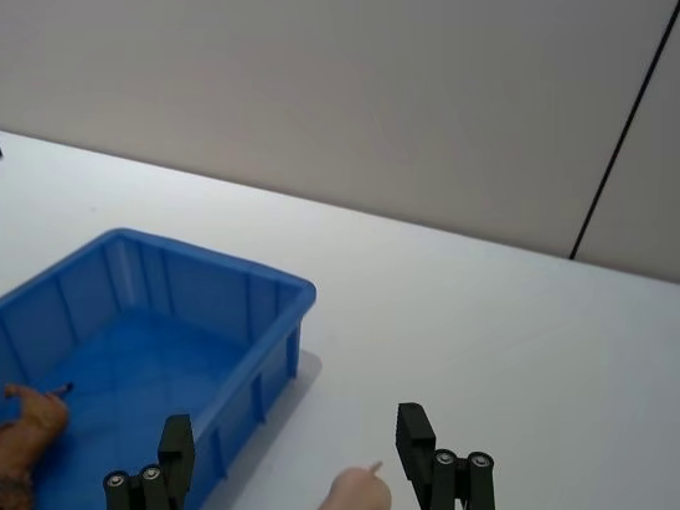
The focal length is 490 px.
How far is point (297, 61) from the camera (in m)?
0.51
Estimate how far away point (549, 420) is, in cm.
32.7
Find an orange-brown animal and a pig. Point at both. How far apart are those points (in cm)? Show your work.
Orange-brown animal: pixel (4, 453), depth ~ 26.2 cm
Pig: pixel (356, 498), depth ~ 22.6 cm
Gap in the image plane ~ 18.5 cm
Depth gap = 26.2 - 22.6 = 3.6 cm
Straight-line distance = sqrt(gap in the image plane**2 + depth gap**2) = sqrt(18.5**2 + 3.6**2) = 18.8 cm
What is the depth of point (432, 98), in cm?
47.2
